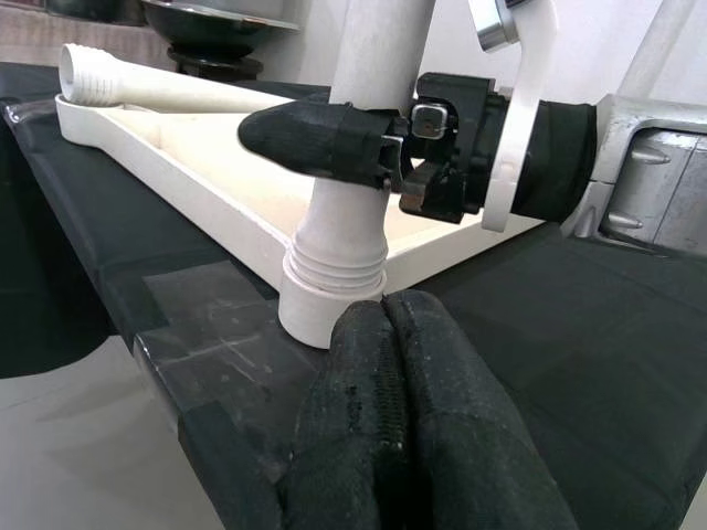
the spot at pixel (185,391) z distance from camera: 18.3cm
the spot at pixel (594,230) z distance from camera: 15.4cm
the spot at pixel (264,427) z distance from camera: 17.4cm
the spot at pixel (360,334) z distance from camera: 7.5cm
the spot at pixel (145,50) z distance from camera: 117.3cm
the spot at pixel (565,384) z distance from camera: 23.4cm
